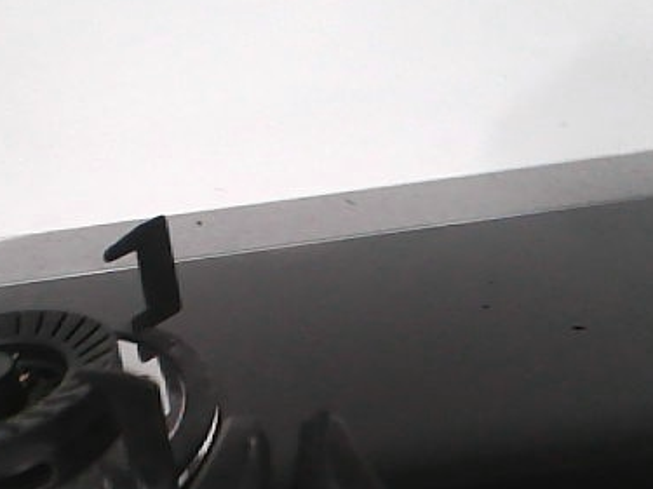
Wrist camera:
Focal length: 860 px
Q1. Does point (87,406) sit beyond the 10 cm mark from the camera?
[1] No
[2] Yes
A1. 2

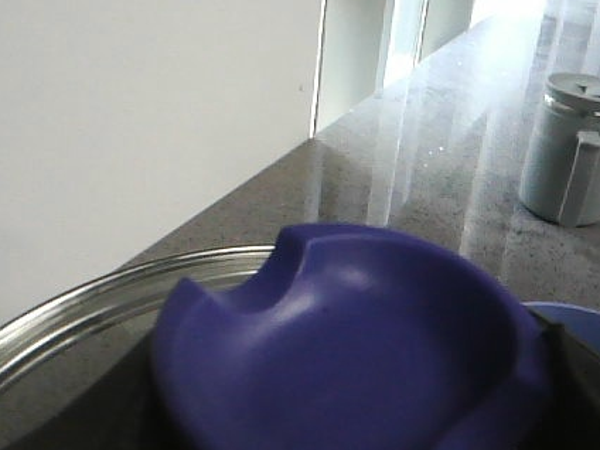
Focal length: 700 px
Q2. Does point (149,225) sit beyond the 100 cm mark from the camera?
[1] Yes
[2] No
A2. 2

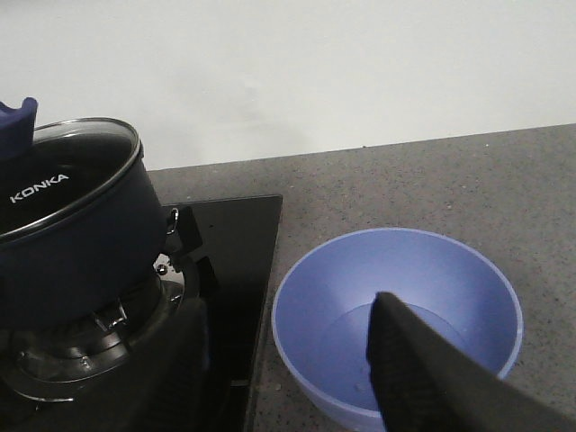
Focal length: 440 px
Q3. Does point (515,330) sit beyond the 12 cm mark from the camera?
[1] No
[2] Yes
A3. 2

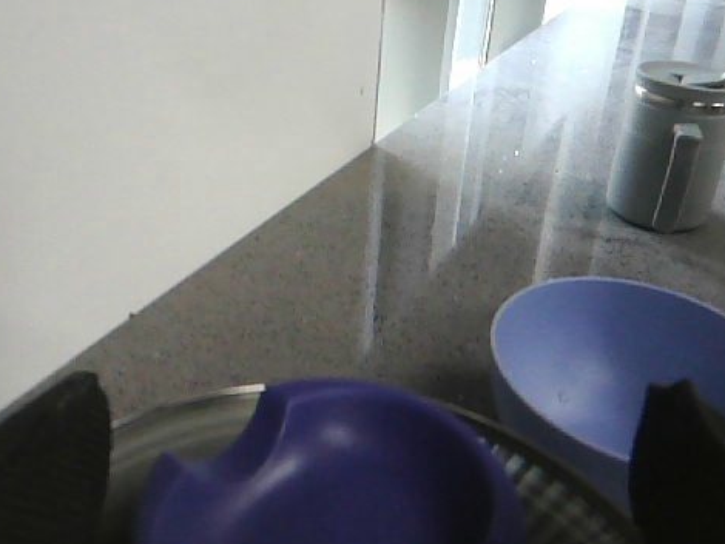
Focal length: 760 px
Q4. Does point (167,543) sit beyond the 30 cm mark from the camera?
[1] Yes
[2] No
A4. 2

